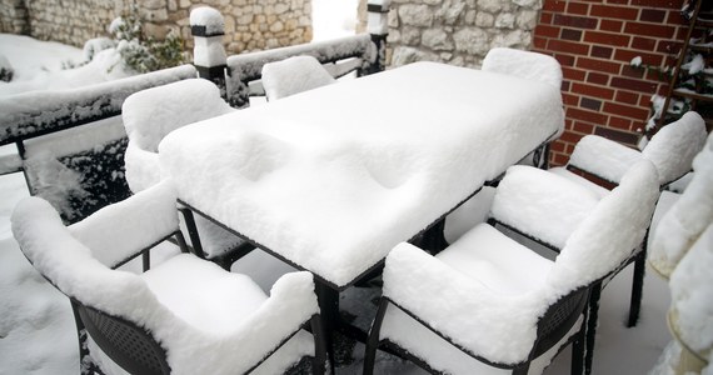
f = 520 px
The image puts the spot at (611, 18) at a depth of 2.5 m.
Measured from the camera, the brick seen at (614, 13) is 2.4 m away.
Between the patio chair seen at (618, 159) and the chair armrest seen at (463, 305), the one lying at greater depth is the patio chair.
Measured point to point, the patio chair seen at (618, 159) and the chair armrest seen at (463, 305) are 1.0 m apart.
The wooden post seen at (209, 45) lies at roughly 2.2 m from the camera.
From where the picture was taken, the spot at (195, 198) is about 1.3 m away.
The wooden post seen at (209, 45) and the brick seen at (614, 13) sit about 1.9 m from each other.
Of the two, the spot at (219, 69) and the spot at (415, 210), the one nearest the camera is the spot at (415, 210).
